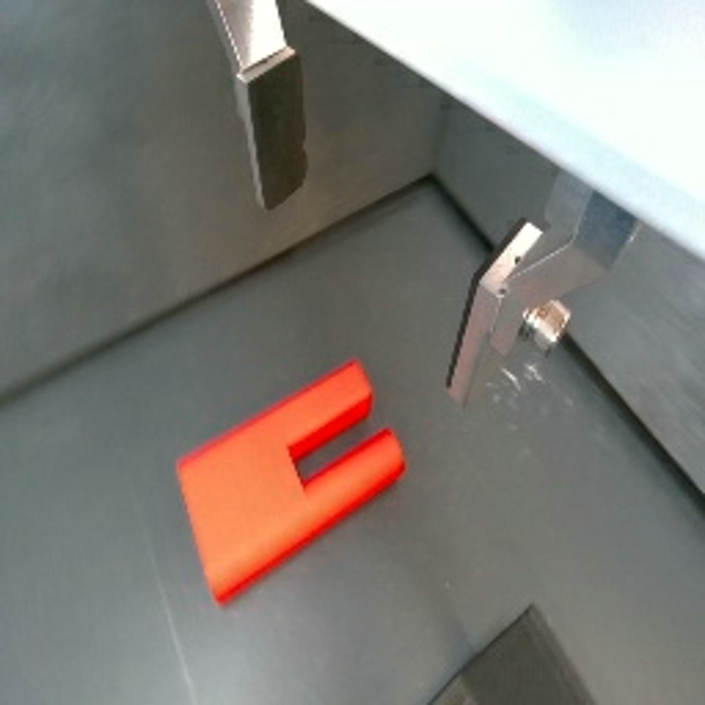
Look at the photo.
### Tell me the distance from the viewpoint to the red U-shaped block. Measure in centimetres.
19.9

